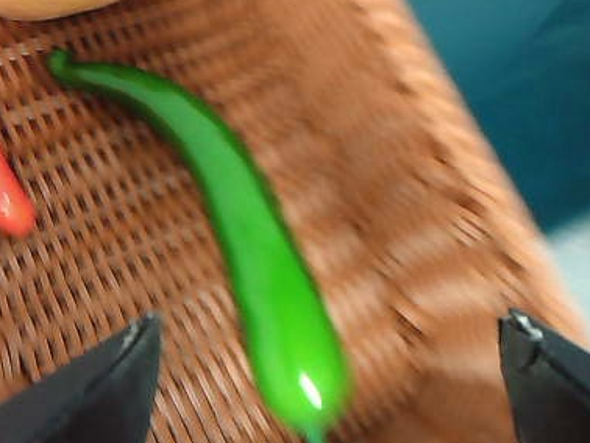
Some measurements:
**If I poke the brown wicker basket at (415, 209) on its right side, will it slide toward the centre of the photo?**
yes

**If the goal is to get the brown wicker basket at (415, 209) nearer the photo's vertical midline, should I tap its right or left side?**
right

